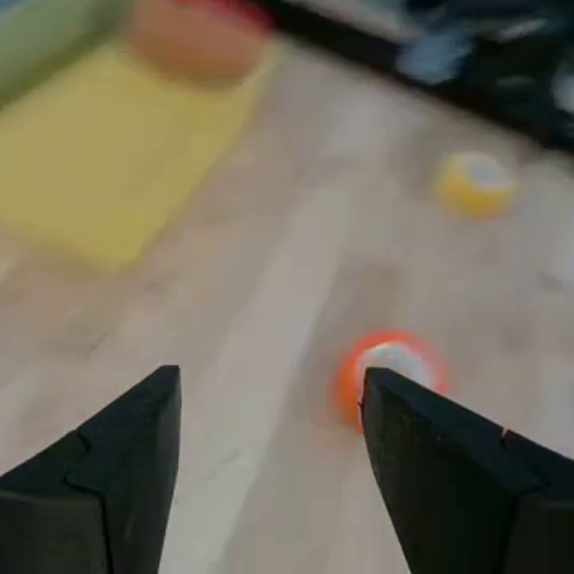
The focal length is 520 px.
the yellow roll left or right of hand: Right
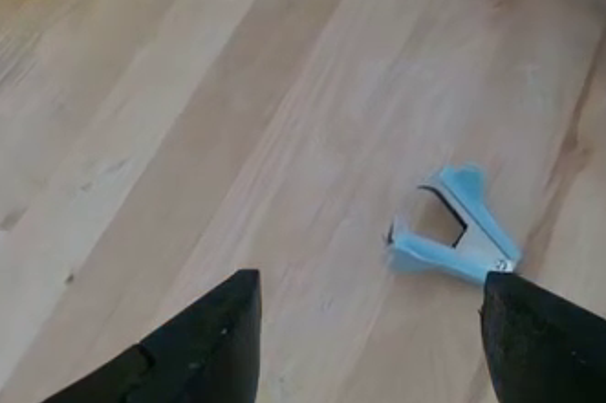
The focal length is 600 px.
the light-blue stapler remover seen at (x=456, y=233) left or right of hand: Right
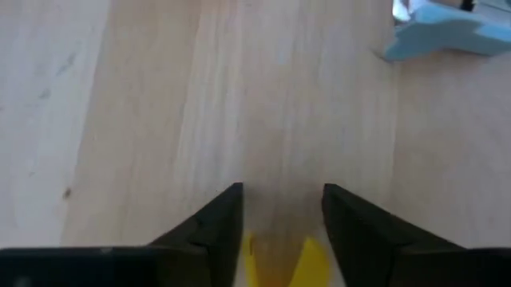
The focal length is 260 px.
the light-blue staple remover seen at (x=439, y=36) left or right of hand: Right
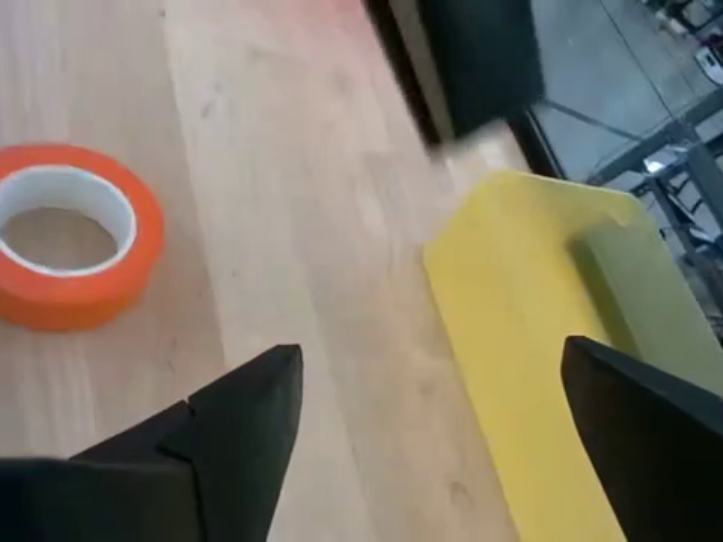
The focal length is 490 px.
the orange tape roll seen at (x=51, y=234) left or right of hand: Left
